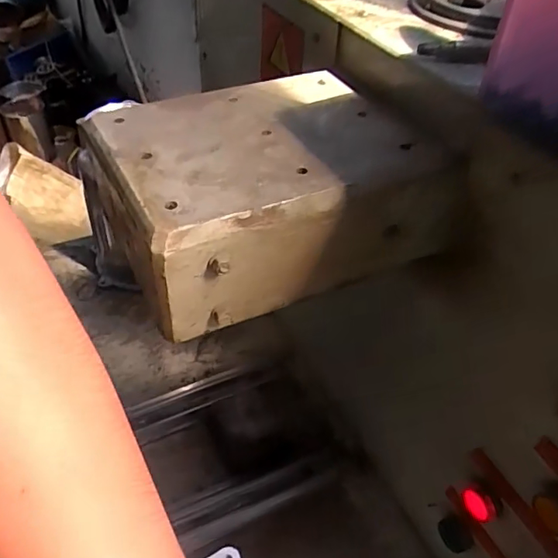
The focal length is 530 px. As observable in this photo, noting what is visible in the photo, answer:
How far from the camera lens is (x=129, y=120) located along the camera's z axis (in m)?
0.354

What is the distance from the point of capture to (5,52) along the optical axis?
2111 millimetres

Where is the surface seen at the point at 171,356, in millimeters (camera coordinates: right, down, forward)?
(-139, 100, 679)

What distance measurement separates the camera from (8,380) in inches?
6.61

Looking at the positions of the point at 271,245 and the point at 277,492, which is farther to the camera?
the point at 277,492

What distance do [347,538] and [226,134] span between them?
41.1 centimetres

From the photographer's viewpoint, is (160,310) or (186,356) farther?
(186,356)

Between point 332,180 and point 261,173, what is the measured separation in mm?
43

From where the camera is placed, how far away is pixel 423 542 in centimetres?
52.0

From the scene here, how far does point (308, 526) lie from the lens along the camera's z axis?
53.0 cm

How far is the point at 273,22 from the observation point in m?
0.513

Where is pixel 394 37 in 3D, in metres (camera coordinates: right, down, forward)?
(0.085, -0.177, 0.386)

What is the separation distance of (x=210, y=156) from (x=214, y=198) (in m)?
0.043

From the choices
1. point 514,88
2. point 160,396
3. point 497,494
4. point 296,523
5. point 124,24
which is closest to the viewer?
point 514,88

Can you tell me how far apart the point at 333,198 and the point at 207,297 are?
9.3cm

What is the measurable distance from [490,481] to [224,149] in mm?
319

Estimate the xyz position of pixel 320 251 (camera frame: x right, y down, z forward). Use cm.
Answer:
(2.5, -1.7, 31.9)

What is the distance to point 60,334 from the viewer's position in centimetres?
19.1

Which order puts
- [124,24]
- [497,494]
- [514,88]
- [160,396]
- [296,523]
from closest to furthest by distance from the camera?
[514,88]
[497,494]
[296,523]
[160,396]
[124,24]

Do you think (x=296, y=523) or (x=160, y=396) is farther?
(x=160, y=396)

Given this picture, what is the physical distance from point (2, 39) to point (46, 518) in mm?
2435

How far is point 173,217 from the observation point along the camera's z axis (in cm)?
27.9

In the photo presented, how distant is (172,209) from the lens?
0.283 m
